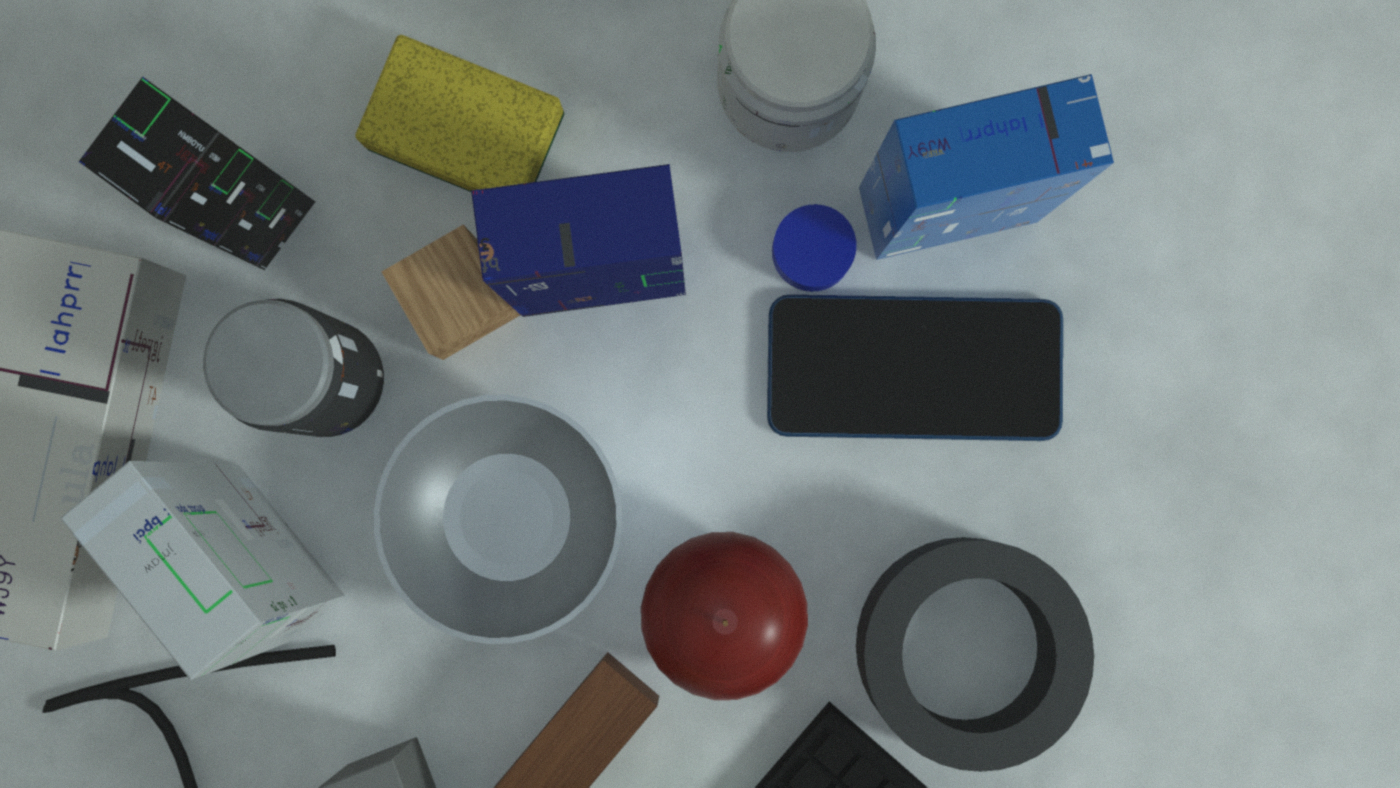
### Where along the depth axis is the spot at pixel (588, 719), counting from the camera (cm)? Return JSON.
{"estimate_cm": 82.8}

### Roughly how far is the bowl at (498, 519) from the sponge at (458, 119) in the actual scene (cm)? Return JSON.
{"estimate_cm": 20.8}

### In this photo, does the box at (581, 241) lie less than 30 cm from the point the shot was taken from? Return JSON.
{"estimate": false}

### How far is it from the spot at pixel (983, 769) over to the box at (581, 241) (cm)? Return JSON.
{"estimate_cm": 33.0}

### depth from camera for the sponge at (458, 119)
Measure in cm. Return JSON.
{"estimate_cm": 85.5}

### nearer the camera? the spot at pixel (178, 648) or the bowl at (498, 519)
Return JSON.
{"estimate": "spot at pixel (178, 648)"}

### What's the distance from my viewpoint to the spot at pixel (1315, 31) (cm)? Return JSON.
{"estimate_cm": 88.7}

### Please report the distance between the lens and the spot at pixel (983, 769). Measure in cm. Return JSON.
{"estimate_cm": 82.0}

